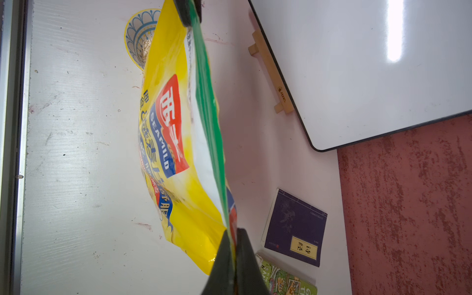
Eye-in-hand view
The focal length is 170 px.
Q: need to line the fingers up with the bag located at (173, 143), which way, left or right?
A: left
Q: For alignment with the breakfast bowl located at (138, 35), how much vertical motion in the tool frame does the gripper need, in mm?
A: 118 up
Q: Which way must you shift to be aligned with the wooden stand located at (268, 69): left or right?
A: right
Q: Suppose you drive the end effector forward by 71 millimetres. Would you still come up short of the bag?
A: no
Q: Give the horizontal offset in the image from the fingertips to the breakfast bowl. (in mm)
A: 172 to the left
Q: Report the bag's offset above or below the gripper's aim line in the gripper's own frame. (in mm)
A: 32 up
